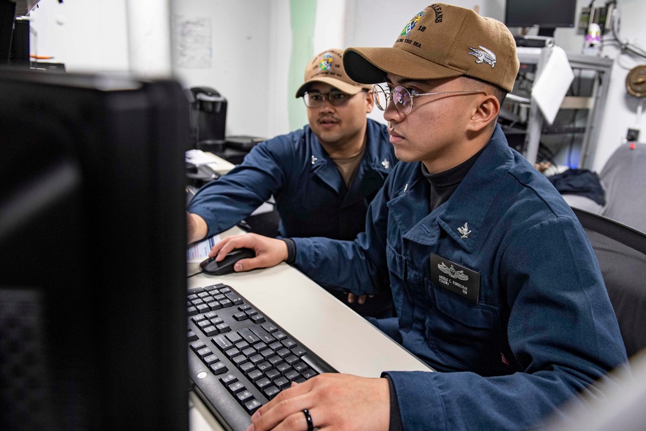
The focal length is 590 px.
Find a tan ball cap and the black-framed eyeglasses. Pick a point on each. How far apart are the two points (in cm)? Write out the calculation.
Tan ball cap: at (329, 73), depth ≈ 137.6 cm
Black-framed eyeglasses: at (406, 97), depth ≈ 95.9 cm
Difference in the image plane ≈ 18.2 cm
Depth difference = 137.6 − 95.9 = 41.7 cm
Straight-line distance = √(difference in the image plane² + depth difference²) = √(18.2² + 41.7²) = 45.5 cm
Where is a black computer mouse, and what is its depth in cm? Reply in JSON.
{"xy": [226, 262], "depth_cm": 106.2}
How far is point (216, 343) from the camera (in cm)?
81.7
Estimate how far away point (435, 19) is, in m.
0.94
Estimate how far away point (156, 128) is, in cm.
46.4
